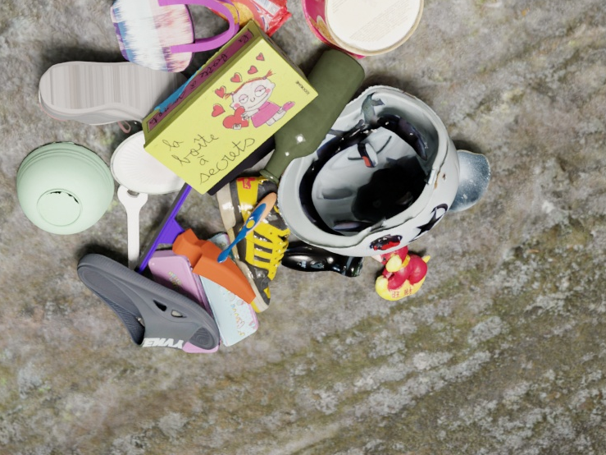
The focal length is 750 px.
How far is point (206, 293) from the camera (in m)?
1.25
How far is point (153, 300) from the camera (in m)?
1.17
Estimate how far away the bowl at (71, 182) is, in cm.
115.3
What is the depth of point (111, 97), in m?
1.05
